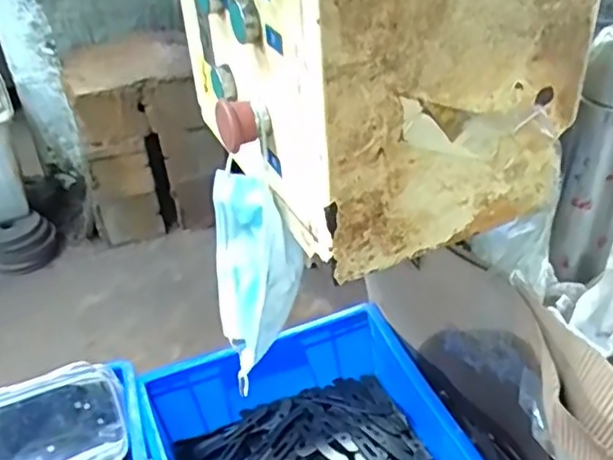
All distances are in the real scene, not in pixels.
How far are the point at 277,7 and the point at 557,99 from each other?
0.660 ft

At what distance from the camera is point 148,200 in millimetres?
2163

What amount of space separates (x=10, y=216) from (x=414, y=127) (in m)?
1.904

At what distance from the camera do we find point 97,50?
7.807 ft

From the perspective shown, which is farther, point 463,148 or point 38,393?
point 38,393

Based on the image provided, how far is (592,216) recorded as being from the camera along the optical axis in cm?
59.5

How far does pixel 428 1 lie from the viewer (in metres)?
0.370

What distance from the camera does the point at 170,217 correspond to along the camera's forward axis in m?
2.173

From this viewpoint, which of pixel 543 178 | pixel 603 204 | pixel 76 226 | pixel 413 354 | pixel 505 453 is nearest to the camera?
pixel 543 178

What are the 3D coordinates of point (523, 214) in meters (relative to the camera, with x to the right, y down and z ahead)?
(0.166, -0.012, 0.505)

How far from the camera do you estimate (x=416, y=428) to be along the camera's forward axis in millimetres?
750

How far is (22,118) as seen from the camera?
240.5 cm

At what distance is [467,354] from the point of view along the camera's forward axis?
66.8 centimetres

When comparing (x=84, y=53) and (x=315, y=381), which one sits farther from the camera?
(x=84, y=53)

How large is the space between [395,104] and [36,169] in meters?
2.135

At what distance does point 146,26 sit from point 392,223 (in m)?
2.150

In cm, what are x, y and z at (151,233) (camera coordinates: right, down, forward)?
(-50.6, 1.2, 220.2)

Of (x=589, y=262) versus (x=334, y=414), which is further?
(x=334, y=414)

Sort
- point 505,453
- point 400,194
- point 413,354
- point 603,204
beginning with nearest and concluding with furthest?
point 400,194 → point 603,204 → point 505,453 → point 413,354

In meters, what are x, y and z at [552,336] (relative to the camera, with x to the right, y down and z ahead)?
(0.193, 0.083, 0.513)

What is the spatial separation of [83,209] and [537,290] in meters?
1.993

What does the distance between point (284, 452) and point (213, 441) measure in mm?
96

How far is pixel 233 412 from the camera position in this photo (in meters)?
0.824
